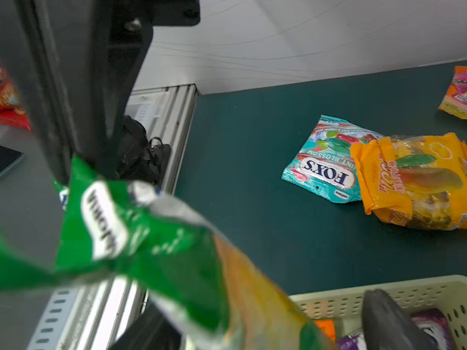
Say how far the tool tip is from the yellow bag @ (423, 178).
37.0cm
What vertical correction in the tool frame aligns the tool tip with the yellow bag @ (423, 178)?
down 11.1cm
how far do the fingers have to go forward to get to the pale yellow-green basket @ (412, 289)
12.8cm
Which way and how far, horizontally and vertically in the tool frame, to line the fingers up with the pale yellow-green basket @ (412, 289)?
right 15.0cm; down 15.3cm
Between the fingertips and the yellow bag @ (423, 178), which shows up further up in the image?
the yellow bag @ (423, 178)
